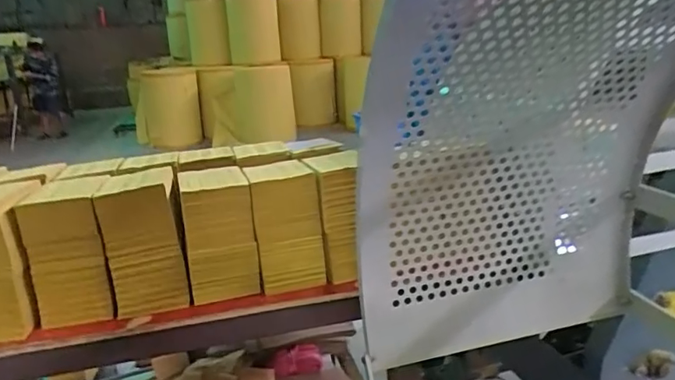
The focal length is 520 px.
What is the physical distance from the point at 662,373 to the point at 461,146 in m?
0.899

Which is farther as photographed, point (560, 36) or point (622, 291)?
point (622, 291)

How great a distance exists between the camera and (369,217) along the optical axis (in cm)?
75.6

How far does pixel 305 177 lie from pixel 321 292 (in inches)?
8.21

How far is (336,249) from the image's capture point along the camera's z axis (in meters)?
0.961

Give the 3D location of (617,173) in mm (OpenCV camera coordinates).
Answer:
(455, -27, 841)

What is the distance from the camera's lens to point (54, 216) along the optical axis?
2.700 feet

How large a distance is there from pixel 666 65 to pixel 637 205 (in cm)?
24.0

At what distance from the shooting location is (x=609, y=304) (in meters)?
0.876

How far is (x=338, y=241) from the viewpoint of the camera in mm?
959

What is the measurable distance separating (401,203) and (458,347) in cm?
26.1

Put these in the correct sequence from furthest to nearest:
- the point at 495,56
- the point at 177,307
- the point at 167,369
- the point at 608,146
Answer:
1. the point at 167,369
2. the point at 177,307
3. the point at 608,146
4. the point at 495,56

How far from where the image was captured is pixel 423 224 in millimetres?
780

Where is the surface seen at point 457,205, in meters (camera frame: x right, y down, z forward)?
(0.183, 0.024, 0.786)

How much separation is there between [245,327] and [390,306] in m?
0.269

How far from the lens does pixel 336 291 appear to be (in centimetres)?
93.1

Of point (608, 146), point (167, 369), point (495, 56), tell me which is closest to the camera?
point (495, 56)

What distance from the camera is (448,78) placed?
650 millimetres

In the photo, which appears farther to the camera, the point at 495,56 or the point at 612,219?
the point at 612,219

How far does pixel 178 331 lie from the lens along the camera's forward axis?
33.89 inches

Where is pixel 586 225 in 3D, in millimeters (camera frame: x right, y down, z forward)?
(420, 60, 873)

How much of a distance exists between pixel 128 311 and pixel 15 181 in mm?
310

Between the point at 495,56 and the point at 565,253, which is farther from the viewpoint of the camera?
the point at 565,253
